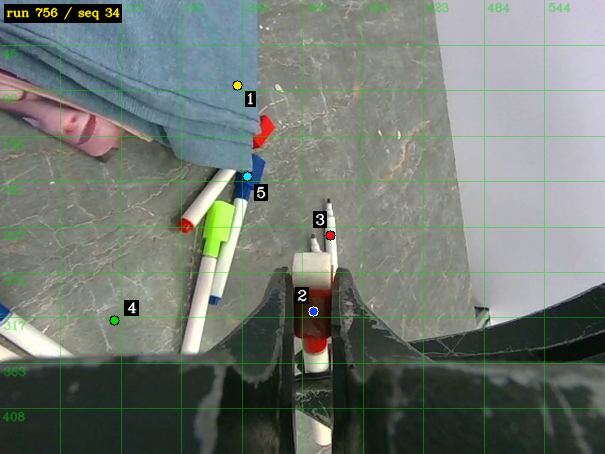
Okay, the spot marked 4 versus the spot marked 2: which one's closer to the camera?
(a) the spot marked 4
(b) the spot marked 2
(b)
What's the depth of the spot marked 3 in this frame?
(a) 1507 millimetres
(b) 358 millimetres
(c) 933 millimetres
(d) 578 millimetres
(b)
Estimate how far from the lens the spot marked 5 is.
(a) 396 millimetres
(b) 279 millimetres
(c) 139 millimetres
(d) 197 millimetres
(b)
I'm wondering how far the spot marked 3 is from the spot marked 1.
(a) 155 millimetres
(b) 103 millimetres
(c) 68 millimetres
(a)
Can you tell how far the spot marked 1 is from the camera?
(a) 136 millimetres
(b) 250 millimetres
(b)
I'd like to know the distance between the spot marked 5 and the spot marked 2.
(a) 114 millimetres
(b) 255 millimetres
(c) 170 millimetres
(c)
